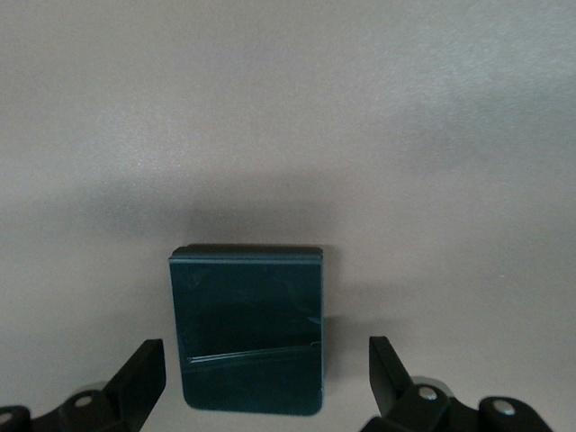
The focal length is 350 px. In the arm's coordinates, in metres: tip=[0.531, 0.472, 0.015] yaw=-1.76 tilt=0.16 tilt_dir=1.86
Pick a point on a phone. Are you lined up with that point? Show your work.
Phone: pixel (247, 328)
Going straight down, the gripper lands at: (267, 342)
Error right in the image ≈ -0.010 m
Error up in the image ≈ 0.007 m
Image right, in the arm's axes = (cos(yaw), sin(yaw)) = (cos(-1.76), sin(-1.76)) = (-0.188, -0.982)
Image up, in the arm's axes = (-sin(yaw), cos(yaw)) = (0.982, -0.188)
Move = error right × image right + error up × image up = -0.010 × (-0.188, -0.982) + 0.007 × (0.982, -0.188) = (0.009, 0.009) m
Target = tip + move = (0.531, 0.472) + (0.009, 0.009) = (0.540, 0.481) m
Length of the move = √(0.009² + 0.009²) = 0.013 m
Lined up (within 0.02 m)? 0.013 < 0.02, so yes
